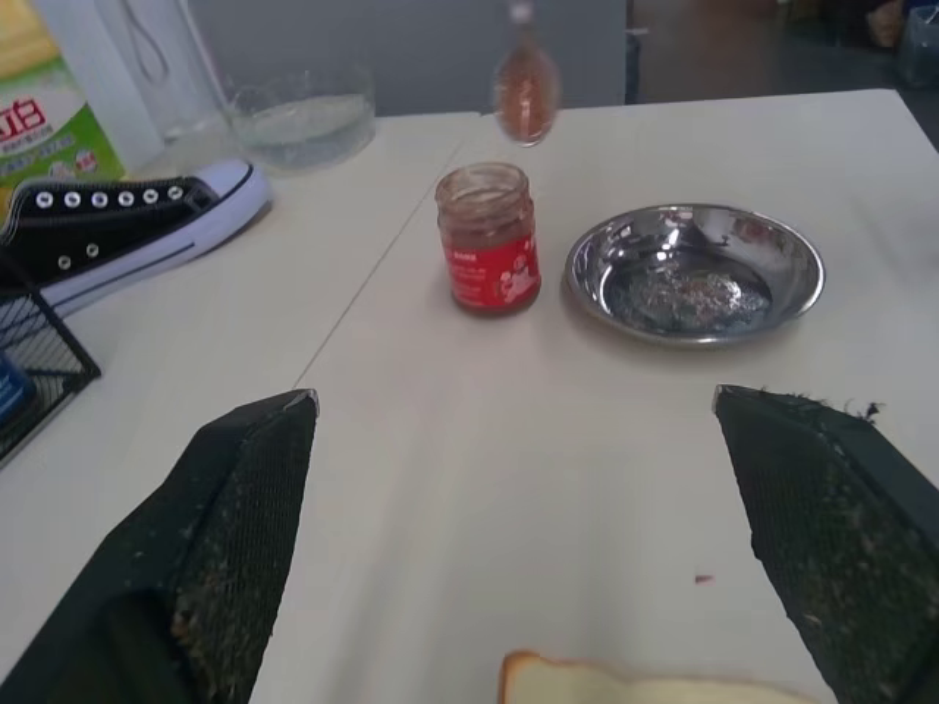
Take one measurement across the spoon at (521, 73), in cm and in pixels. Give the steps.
Physical span ≈ 2.8 cm
Endpoints: (496, 73), (558, 73)
Span in the image = 558 − 496 = 62 px
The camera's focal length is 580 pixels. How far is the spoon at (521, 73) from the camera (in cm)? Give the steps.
Distance = focal length × physical span ÷ span in the image = 580 × 2.8 ÷ 62 = 26.2 cm
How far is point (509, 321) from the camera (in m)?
0.362
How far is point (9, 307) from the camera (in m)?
0.431
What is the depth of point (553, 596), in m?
0.228
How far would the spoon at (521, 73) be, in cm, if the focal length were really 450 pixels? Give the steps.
Distance = focal length × physical span ÷ span in the image = 450 × 2.8 ÷ 62 = 20.3 cm
